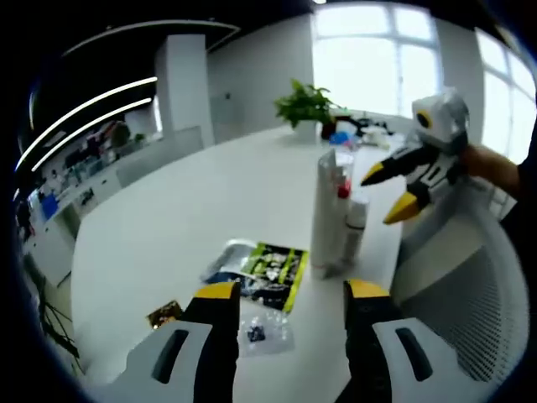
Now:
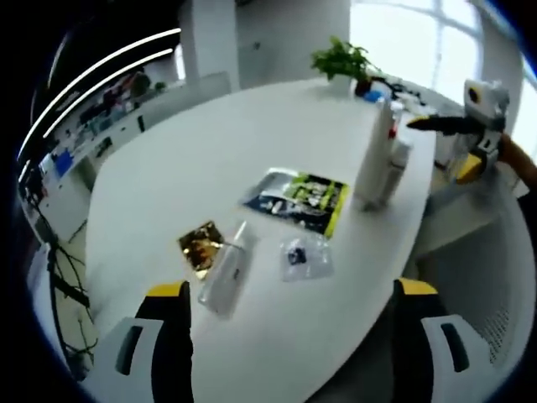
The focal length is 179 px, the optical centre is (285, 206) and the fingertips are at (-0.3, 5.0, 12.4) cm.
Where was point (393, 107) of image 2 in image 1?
[341, 163]
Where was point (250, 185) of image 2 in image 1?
[210, 261]
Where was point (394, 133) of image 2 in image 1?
[348, 190]
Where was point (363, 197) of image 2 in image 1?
[320, 266]
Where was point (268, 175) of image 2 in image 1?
[228, 247]
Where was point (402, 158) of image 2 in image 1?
[360, 216]
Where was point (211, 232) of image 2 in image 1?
[175, 311]
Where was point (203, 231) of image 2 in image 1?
[168, 309]
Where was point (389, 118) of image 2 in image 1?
[338, 176]
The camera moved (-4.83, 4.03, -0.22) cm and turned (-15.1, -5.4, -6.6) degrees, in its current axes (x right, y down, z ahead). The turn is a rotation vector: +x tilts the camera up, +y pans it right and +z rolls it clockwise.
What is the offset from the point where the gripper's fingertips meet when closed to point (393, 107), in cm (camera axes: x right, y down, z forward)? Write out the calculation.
In image 1: (341, 163)
Lens distortion: too large to triangulate
Estimated depth ≈ 18.1 cm
Right of the camera ≈ 14.5 cm
Down from the camera ≈ -13.3 cm
From the fingertips = (right, down, depth) - fingertips = (14.5, -13.3, 18.1) - (-0.3, 5.0, 12.4) = (14.8, -18.3, 5.7) cm
Between the fingers? no
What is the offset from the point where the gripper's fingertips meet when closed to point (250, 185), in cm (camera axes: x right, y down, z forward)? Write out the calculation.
In image 1: (210, 261)
Lens distortion: too large to triangulate
Estimated depth ≈ 31.9 cm
Right of the camera ≈ -6.4 cm
Down from the camera ≈ -3.8 cm
From the fingertips = (right, down, depth) - fingertips = (-6.4, -3.8, 31.9) - (-0.3, 5.0, 12.4) = (-6.1, -8.8, 19.5) cm
Between the fingers? no
